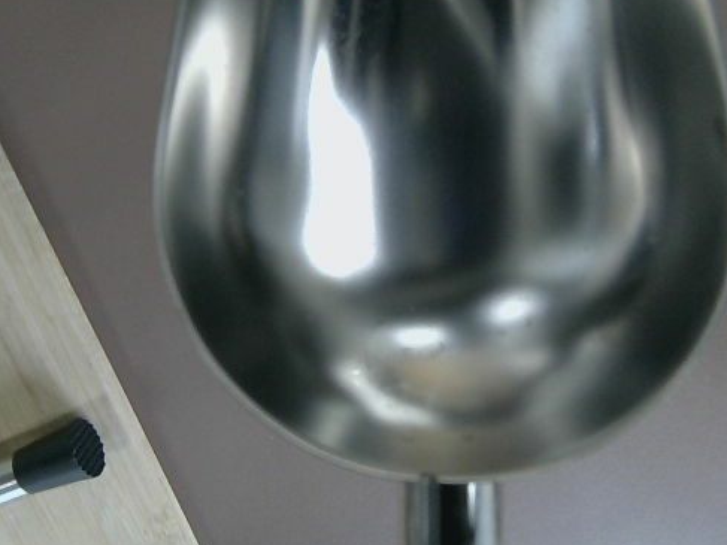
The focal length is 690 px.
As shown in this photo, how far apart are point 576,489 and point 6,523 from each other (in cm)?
33.0

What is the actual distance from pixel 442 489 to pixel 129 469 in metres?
0.338

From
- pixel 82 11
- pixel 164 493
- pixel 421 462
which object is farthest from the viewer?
pixel 164 493

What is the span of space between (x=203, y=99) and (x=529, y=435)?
0.065m

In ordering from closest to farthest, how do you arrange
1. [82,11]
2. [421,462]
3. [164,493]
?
1. [421,462]
2. [82,11]
3. [164,493]

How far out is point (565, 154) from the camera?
0.313ft

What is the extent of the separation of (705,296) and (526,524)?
0.366 m

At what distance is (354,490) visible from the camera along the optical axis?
1.343ft

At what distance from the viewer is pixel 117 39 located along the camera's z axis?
0.351 m

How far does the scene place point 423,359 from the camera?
3.57 inches

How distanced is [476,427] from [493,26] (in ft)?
0.187

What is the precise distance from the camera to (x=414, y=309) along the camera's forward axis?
3.67 inches

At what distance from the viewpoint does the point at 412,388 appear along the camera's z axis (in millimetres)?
88

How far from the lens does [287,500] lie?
1.338 ft

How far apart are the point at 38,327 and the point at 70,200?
6.8cm

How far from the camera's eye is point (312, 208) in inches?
3.75

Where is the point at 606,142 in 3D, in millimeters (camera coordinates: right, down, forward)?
(34, -18, 95)

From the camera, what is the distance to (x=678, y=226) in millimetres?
94

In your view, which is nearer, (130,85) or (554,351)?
(554,351)

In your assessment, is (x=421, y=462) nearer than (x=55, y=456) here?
Yes

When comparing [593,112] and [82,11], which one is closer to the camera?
[593,112]

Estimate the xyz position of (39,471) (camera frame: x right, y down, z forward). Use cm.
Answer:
(-16.2, 10.0, 34.8)

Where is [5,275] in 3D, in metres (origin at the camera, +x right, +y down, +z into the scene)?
(-0.181, 0.002, 0.354)
